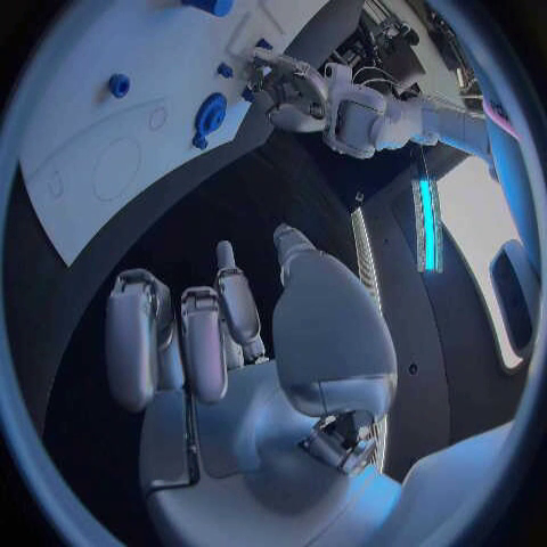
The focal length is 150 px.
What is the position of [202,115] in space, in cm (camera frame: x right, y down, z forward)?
(-9.7, -18.4, 16.6)

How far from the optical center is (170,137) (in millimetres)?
151

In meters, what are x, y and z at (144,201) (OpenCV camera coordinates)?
(-0.207, -0.097, 0.194)

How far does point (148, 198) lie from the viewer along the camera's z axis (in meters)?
0.203

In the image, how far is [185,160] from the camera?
8.68 inches

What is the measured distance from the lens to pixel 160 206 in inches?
9.97

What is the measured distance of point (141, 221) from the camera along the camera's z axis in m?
0.217

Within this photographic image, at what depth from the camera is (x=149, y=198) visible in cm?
20.7

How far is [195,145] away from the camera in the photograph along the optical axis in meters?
0.208

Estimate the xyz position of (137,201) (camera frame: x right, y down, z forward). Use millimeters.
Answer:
(-205, -90, 176)

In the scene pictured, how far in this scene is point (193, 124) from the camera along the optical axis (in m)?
0.173

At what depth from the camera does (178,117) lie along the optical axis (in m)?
0.138
